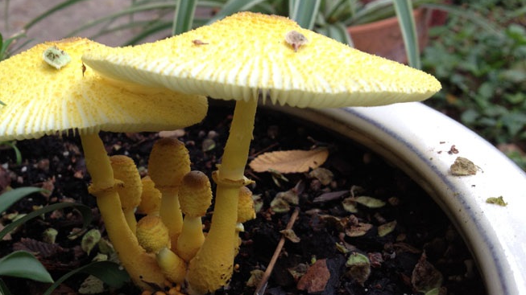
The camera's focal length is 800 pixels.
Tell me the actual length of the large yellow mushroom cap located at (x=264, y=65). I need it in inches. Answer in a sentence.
The object referred to as the large yellow mushroom cap located at (x=264, y=65) is roughly 2.7 inches long.
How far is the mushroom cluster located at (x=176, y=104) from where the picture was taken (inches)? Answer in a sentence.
Seen from the camera, the mushroom cluster located at (x=176, y=104) lies at a depth of 7.1 inches.
